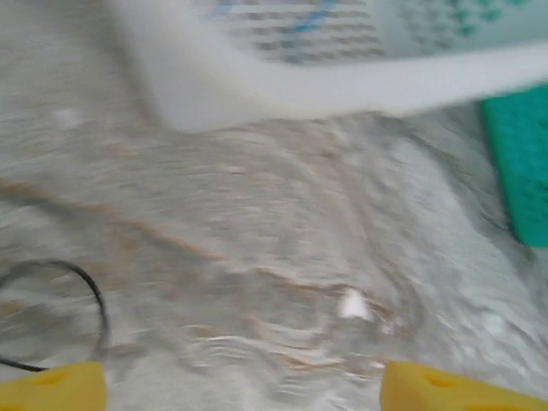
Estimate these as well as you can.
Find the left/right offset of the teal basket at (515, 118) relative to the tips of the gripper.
8.2 in right.
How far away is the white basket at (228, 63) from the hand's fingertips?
2.9 in.
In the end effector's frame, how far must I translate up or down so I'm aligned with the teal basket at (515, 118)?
1.1 in up.
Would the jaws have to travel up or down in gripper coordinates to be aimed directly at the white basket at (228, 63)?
Up.
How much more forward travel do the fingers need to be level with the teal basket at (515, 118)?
9.3 in.
